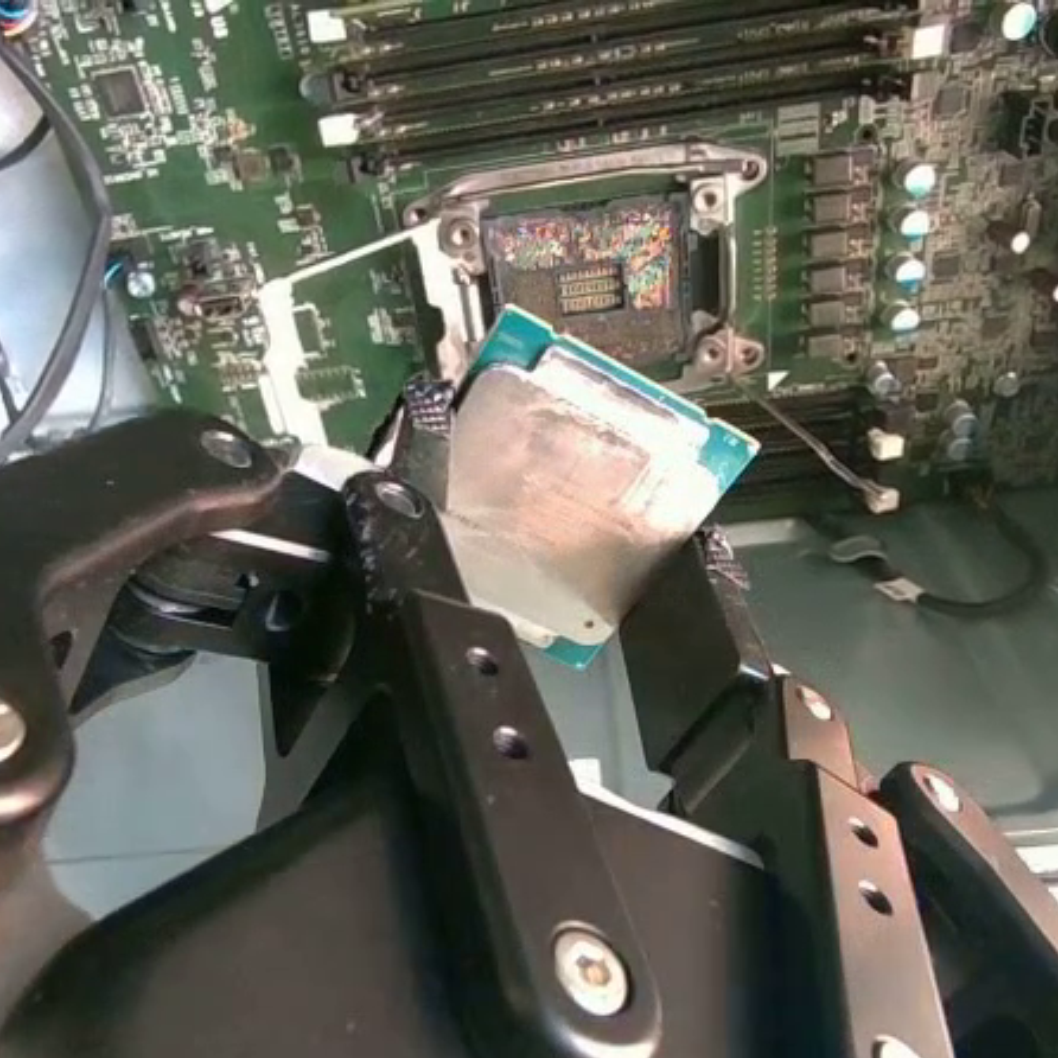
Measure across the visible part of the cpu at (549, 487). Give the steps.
True span ≈ 3.9 cm
Endpoints: (448, 431), (666, 552)
Span in the image = √((666 − 448)² + (552 − 431)²) = 249 px
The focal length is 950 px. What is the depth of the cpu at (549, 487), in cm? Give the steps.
Depth = focal length × true span ÷ span in the image = 950 × 3.9 ÷ 249 = 14.9 cm
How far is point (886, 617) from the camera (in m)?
0.288
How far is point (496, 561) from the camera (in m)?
0.150
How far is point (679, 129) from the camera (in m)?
0.255
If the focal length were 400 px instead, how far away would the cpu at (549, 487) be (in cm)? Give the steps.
Depth = focal length × true span ÷ span in the image = 400 × 3.9 ÷ 249 = 6.3 cm
